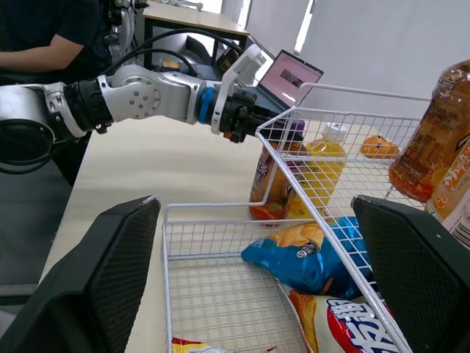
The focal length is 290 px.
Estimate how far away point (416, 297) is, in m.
0.07
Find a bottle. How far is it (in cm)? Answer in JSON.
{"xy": [418, 169], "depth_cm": 26.1}
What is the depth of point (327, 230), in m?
0.17
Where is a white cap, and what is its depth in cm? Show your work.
Position in the image: (335, 132)
Edges: (325, 127), (345, 135)
Size in pixels = √((345 - 325)² + (135 - 127)²) = 22 px
Physical size ≈ 2.9 cm
Distance = focal length · physical size / size in pixels = 290 · 2.9 / 22 = 38.2 cm
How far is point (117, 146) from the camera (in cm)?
51.8
